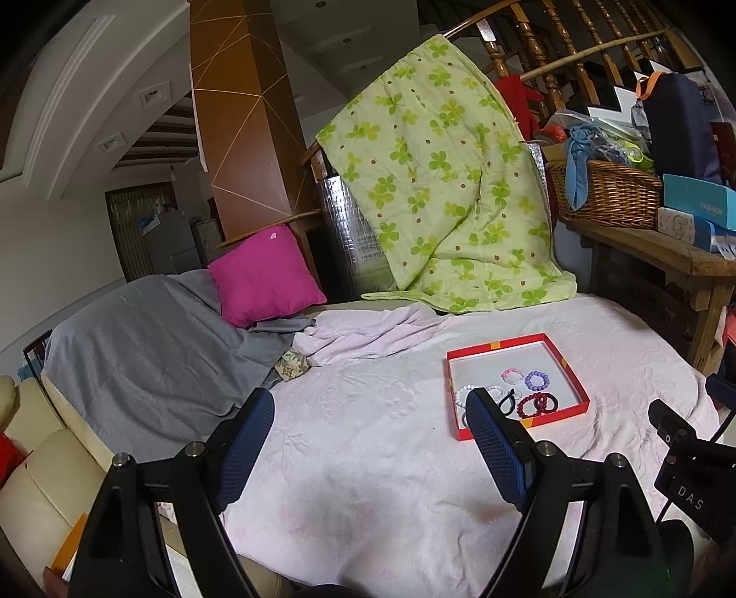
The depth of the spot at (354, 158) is 42.0 inches.
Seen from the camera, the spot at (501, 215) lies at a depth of 40.3 inches.
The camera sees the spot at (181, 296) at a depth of 32.4 inches.
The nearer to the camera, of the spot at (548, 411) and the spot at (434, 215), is the spot at (548, 411).
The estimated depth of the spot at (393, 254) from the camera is 45.3 inches.
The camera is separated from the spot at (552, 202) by 36.9 inches.
